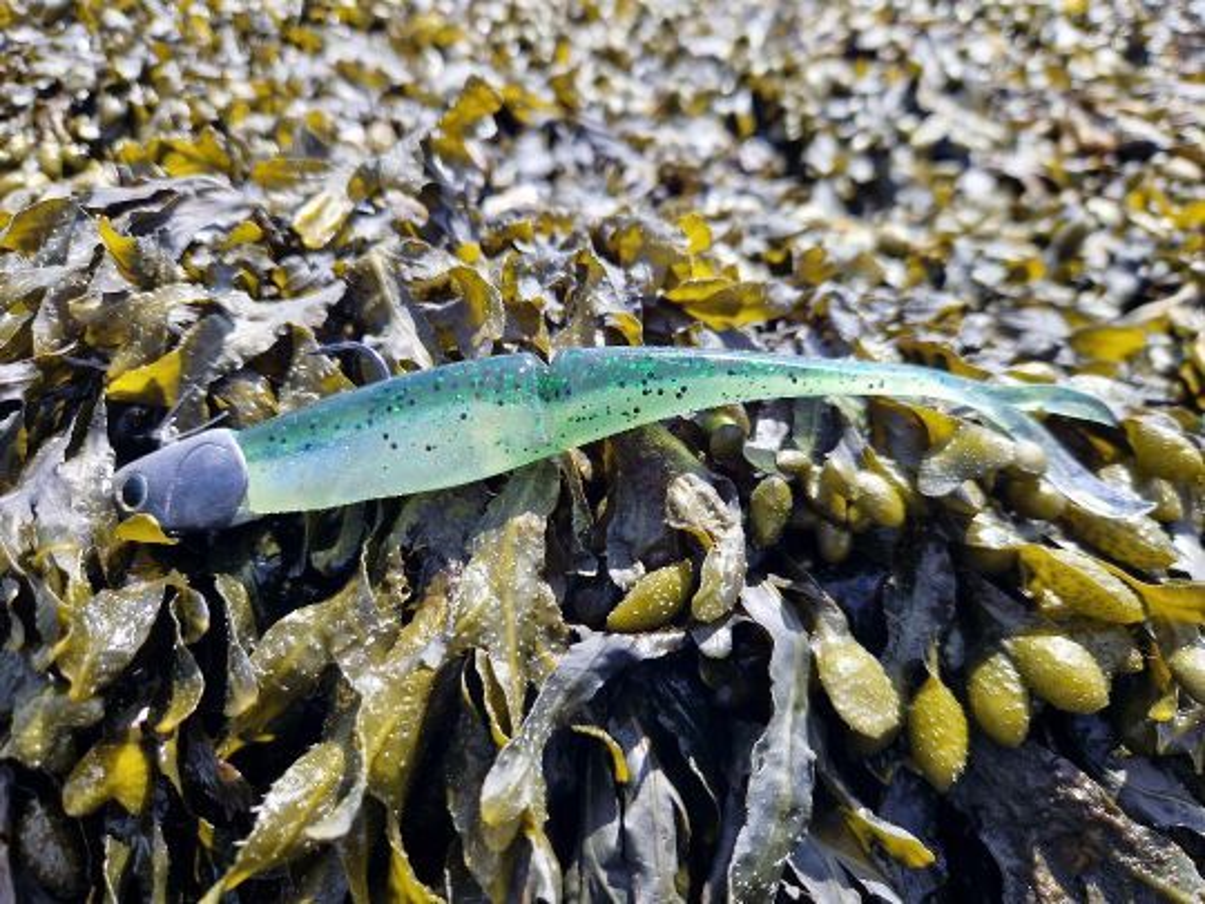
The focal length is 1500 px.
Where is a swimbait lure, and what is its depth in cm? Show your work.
Position in the image: (534, 429)
Edge pixels: (123, 474), (1096, 402)
Apparent size = √((1096 - 123)² + (474 - 402)²) = 976 px
Actual size ≈ 15.1 cm
Distance = focal length × actual size / apparent size = 1500 × 15.1 / 976 = 23.2 cm
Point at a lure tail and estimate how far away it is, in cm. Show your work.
Position in the image: (782, 376)
Edge pixels: (550, 371), (1112, 420)
Apparent size = √((1112 - 550)² + (420 - 371)²) = 564 px
Actual size ≈ 9.0 cm
Distance = focal length × actual size / apparent size = 1500 × 9.0 / 564 = 23.9 cm
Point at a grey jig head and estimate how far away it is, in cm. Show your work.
Position in the image: (188, 483)
Edge pixels: (117, 496), (246, 472)
Apparent size = √((246 - 117)² + (496 - 472)²) = 131 px
Actual size ≈ 2.0 cm
Distance = focal length × actual size / apparent size = 1500 × 2.0 / 131 = 22.9 cm
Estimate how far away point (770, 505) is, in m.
0.238
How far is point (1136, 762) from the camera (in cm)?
23.5
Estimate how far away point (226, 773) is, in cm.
21.7
